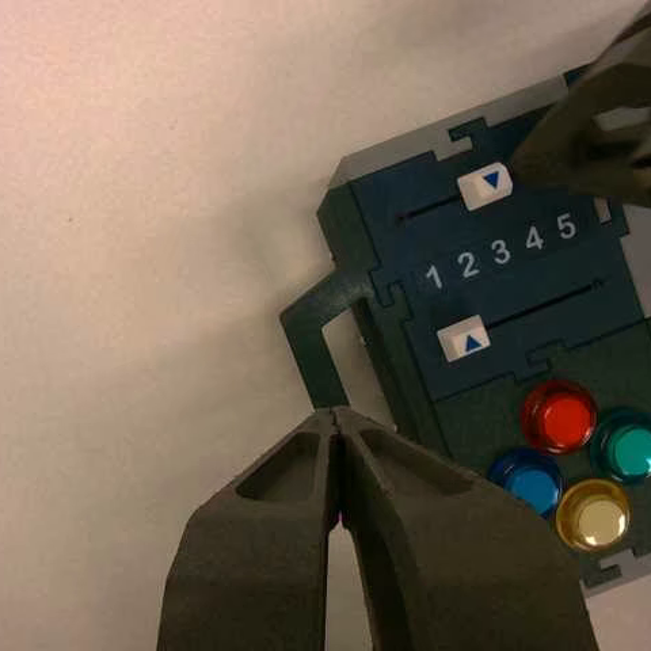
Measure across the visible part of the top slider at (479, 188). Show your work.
Actual span ≈ 2.1 cm
Endpoints: (462, 195), (510, 176)
Span in the image = √((510 − 462)² + (195 − 176)²) = 52 px
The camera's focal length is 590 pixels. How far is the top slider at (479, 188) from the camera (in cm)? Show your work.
Depth = focal length × actual span / span in the image = 590 × 2.1 / 52 = 23.8 cm
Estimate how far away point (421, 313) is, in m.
0.247
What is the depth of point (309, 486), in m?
0.096
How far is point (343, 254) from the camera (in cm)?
24.6
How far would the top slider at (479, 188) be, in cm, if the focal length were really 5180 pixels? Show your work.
Depth = focal length × actual span / span in the image = 5180 × 2.1 / 52 = 209.2 cm
